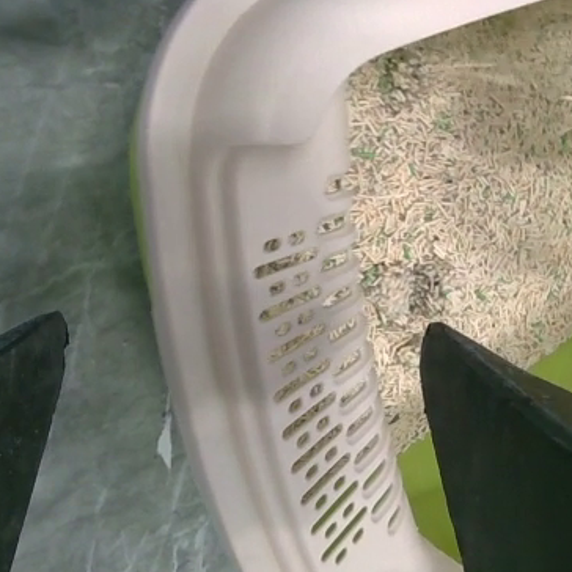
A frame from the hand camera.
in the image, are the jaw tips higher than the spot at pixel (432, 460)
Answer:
Yes.
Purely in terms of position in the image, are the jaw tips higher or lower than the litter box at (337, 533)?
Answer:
Higher.
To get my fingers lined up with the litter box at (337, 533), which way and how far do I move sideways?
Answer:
Right by 3.0 centimeters.
